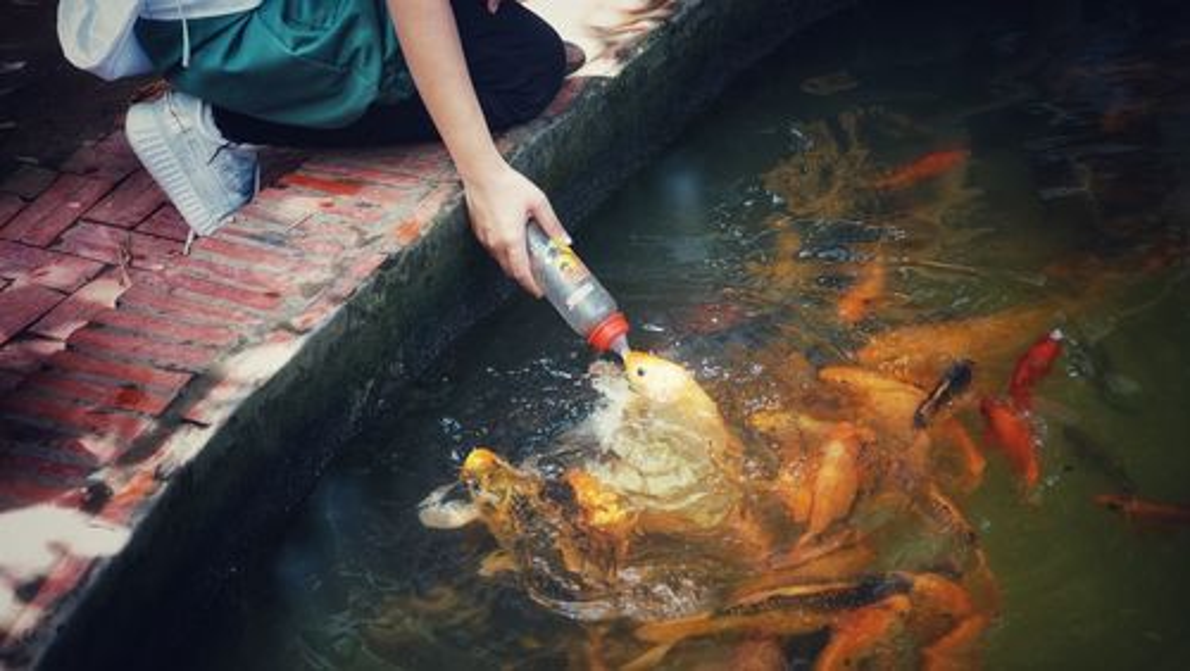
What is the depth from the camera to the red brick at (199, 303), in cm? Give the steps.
Edge pixels: (123, 294), (262, 313)
Real size parallel to the image plane ~ 36.2 cm
Size in the image = sqrt((262 - 123)**2 + (313 - 294)**2) = 140 px
Focal length ~ 1090 px
Distance = focal length * real size / size in the image = 1090 * 36.2 / 140 = 281.8 cm
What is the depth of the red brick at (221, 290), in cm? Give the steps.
Edge pixels: (164, 281), (277, 301)
Real size parallel to the image plane ~ 29.8 cm
Size in the image = sqrt((277 - 164)**2 + (301 - 281)**2) = 115 px
Distance = focal length * real size / size in the image = 1090 * 29.8 / 115 = 282.5 cm
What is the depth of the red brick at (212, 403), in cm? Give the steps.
Edge pixels: (190, 422), (245, 383)
Real size parallel to the image plane ~ 15.6 cm
Size in the image = sqrt((245 - 190)**2 + (422 - 383)**2) = 67 px
Distance = focal length * real size / size in the image = 1090 * 15.6 / 67 = 253.8 cm
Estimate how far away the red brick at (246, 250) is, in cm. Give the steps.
Edge pixels: (190, 247), (292, 260)
Real size parallel to the image plane ~ 27.8 cm
Size in the image = sqrt((292 - 190)**2 + (260 - 247)**2) = 103 px
Distance = focal length * real size / size in the image = 1090 * 27.8 / 103 = 294.2 cm
